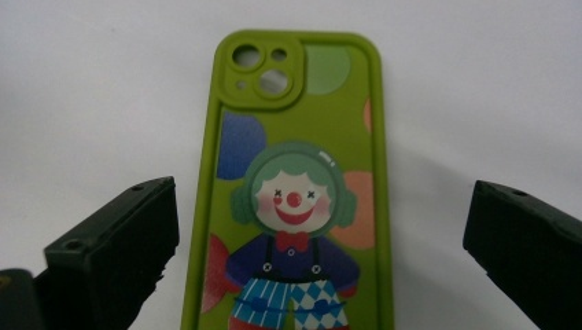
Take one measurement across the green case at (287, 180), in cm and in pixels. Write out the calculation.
Physical size ≈ 7.5 cm
Edge pixels: (199, 180), (386, 180)
Size in the image = 386 - 199 = 187 px
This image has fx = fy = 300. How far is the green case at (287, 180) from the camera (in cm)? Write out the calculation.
Depth = focal length × physical size / size in the image = 300 × 7.5 / 187 = 12.0 cm
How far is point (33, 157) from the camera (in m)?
0.138
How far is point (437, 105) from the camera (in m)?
0.138
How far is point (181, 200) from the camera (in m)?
0.130
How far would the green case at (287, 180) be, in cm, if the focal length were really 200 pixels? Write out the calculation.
Depth = focal length × physical size / size in the image = 200 × 7.5 / 187 = 8.0 cm
